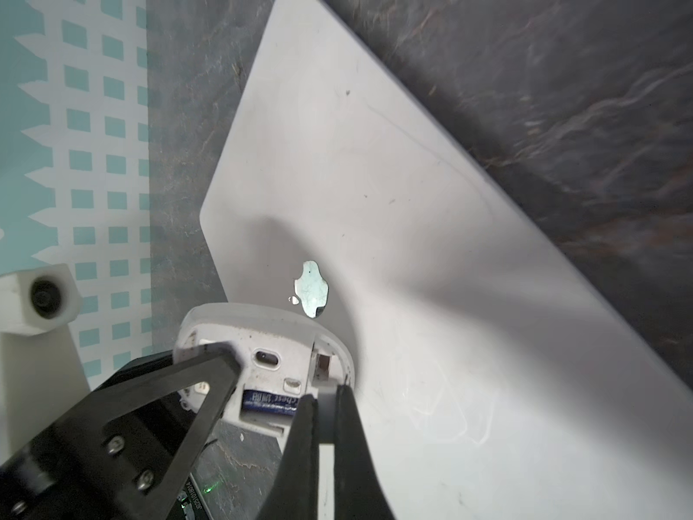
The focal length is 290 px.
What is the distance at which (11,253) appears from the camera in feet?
1.30

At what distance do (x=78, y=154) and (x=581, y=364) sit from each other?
0.65 m

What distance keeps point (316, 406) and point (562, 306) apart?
0.286 ft

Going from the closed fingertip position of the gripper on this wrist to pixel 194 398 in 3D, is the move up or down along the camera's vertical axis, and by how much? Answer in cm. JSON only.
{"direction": "down", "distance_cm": 2.1}

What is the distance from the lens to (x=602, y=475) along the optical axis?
0.10 meters

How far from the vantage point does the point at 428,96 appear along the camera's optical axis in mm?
136

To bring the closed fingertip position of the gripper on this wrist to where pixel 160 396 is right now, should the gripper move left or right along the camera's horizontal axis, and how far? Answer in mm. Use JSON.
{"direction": "left", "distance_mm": 83}

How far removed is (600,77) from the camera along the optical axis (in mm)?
101

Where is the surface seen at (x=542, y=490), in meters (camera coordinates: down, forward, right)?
(0.077, 0.114, 0.069)

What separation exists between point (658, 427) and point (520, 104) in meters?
0.11

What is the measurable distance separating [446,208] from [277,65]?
0.15m

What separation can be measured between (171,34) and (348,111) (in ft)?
1.19

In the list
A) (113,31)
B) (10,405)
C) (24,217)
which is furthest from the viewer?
(113,31)

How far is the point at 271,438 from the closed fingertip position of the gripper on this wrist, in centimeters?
18.6

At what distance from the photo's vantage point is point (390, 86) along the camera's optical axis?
137 mm

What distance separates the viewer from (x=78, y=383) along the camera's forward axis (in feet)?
0.49

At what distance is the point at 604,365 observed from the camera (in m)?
0.10

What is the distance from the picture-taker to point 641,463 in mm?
100

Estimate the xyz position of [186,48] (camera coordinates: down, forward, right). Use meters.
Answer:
(-0.234, 0.321, -0.190)

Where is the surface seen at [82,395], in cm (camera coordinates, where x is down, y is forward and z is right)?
(7.1, 15.0, -14.7)

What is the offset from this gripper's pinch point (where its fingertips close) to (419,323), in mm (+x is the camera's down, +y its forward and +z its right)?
(-22, 40, 41)

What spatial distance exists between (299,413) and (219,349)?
8.0 centimetres

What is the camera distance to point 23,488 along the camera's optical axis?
10.9cm

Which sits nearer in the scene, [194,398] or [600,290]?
[600,290]

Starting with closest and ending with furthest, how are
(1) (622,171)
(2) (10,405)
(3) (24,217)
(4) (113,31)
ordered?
(1) (622,171) < (2) (10,405) < (3) (24,217) < (4) (113,31)

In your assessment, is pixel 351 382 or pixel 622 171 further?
pixel 351 382
